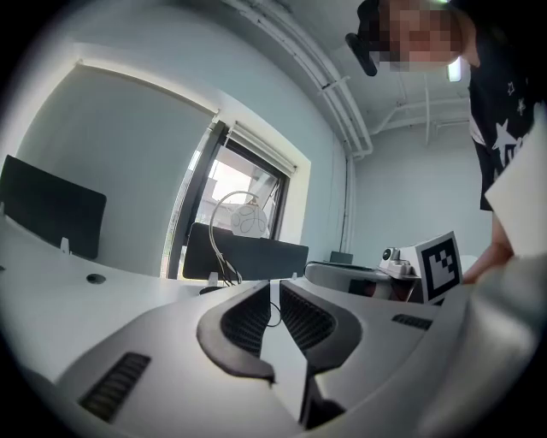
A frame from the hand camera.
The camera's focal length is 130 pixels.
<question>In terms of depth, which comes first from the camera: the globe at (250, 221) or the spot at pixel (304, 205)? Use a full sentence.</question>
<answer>Between the globe at (250, 221) and the spot at pixel (304, 205), the one that comes first in depth is the globe at (250, 221).</answer>
